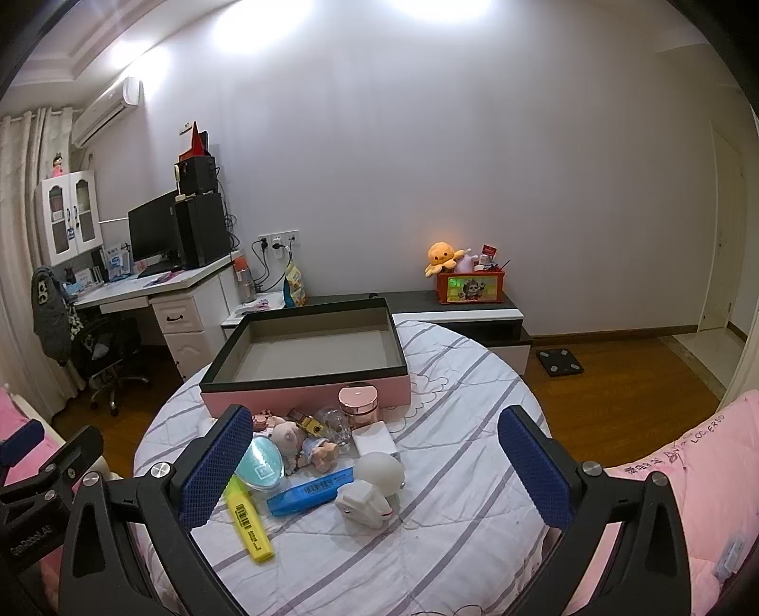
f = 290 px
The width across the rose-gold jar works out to 4.0 cm.
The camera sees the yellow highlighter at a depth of 20.7 cm.
